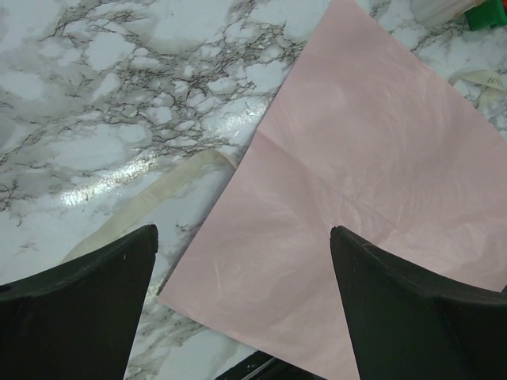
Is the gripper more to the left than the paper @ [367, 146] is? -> Yes
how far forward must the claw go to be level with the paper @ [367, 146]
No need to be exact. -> 30 cm
